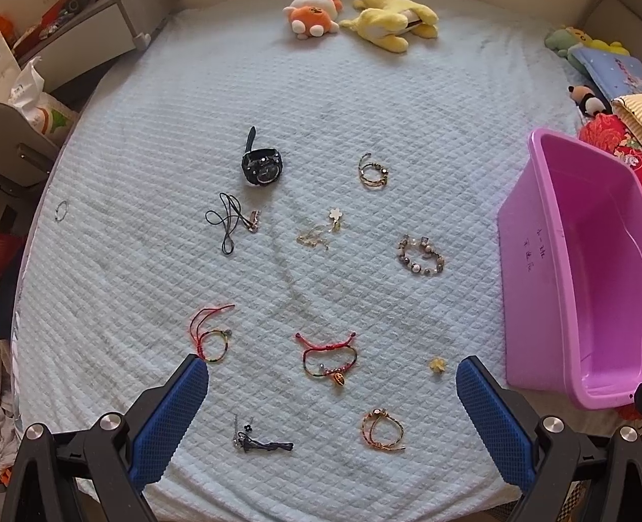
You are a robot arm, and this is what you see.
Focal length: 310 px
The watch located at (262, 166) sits 0.472 m from the camera.
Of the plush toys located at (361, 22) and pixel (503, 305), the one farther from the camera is the plush toys located at (361, 22).
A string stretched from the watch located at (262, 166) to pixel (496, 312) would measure 0.427 m.
